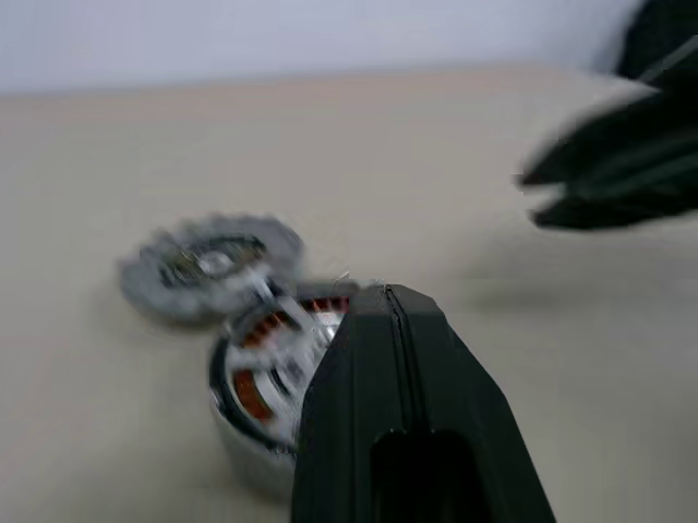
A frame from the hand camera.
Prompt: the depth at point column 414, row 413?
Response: Around 6.1 cm.

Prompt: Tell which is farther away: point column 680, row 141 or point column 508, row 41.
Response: Point column 508, row 41.

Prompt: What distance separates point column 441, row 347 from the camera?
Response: Around 7.0 cm.

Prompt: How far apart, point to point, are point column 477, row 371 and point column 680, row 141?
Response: Around 12.1 cm.

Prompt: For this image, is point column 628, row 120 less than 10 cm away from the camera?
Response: No.

